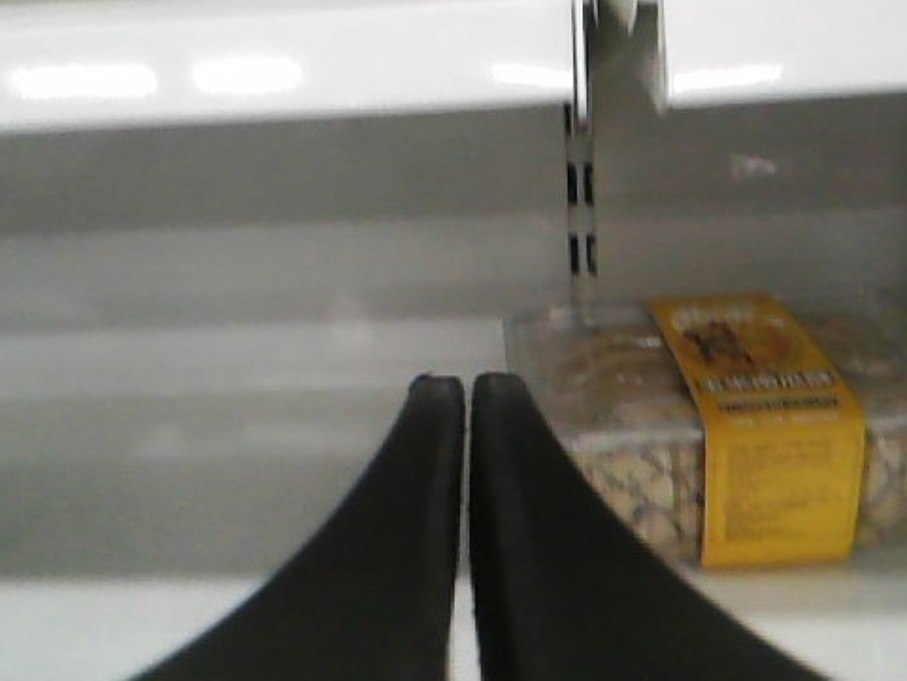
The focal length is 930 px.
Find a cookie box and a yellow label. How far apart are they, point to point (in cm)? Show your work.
Cookie box: pixel (598, 366), depth ≈ 50.1 cm
Yellow label: pixel (781, 417), depth ≈ 42.7 cm
Difference in the image plane ≈ 7.3 cm
Depth difference = 50.1 − 42.7 = 7.4 cm
Distance = √(difference in the image plane² + depth difference²) = √(7.3² + 7.4²) = 10.4 cm
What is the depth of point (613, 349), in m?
0.516
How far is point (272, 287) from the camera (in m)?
0.674
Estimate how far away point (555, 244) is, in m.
0.644
